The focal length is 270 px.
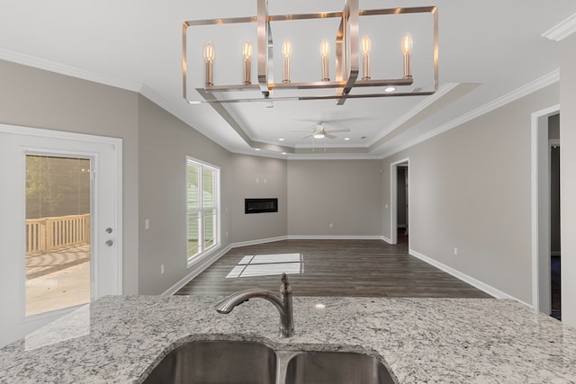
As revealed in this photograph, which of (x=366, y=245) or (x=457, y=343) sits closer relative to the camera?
(x=457, y=343)

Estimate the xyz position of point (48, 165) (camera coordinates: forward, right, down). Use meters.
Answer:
(2.54, -2.23, -0.24)

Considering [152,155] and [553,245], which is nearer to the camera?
[152,155]

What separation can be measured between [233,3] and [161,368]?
6.68ft

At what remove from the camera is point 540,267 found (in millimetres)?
2996

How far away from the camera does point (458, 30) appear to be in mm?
2062

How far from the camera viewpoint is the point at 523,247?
318 cm

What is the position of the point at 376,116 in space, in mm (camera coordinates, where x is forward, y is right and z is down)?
(4855, 1576, -1344)

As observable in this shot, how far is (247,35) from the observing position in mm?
2189

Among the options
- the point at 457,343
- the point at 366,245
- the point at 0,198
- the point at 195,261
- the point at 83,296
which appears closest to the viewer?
the point at 457,343

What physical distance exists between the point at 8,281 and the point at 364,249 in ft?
19.7

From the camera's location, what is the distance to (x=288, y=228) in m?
8.17

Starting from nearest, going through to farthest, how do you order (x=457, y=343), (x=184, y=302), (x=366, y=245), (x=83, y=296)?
(x=457, y=343), (x=184, y=302), (x=83, y=296), (x=366, y=245)

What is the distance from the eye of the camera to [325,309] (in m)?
1.18

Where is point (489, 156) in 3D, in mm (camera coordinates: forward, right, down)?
(3684, 2712, -473)

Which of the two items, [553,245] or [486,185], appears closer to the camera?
[486,185]

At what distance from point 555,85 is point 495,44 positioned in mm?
1146

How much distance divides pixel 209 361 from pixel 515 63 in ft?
11.1

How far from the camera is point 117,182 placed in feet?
9.41

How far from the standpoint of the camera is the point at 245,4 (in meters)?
1.83

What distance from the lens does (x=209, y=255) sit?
5.32m

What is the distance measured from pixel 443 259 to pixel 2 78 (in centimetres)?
610

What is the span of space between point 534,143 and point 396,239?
4578 millimetres
